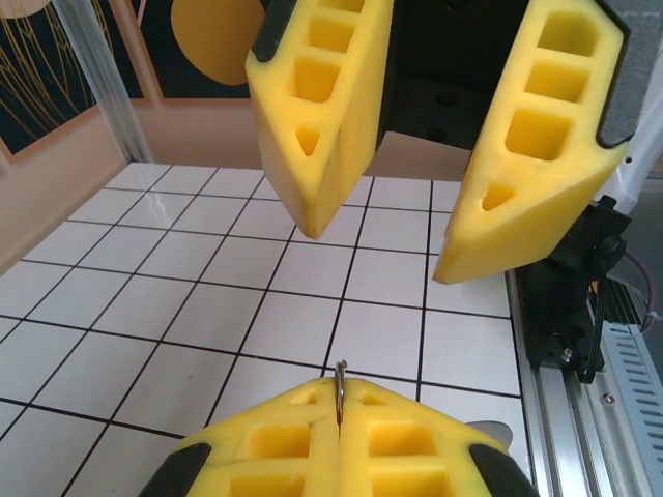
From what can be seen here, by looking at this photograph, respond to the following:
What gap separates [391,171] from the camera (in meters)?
0.772

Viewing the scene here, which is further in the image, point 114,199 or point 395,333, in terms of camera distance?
point 114,199

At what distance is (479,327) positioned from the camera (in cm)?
46.5

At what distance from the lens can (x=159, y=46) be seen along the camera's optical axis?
0.728 meters

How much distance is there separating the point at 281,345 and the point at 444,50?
393 millimetres

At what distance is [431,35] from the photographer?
0.398 ft

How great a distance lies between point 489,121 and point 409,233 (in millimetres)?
526

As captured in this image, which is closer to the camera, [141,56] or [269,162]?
[269,162]

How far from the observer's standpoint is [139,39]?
0.728 meters

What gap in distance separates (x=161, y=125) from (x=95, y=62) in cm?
15.2

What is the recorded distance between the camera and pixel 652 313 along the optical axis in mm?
452

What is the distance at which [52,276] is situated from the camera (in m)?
0.583

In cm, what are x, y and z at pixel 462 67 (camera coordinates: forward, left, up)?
(12.6, -4.1, 5.7)

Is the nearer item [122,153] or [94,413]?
[94,413]

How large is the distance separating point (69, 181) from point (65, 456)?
529 millimetres

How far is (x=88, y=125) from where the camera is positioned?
2.540 feet

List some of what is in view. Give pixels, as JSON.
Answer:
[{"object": "keyring", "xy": [340, 383]}]

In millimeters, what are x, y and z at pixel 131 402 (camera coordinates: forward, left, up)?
(424, 207, -158)
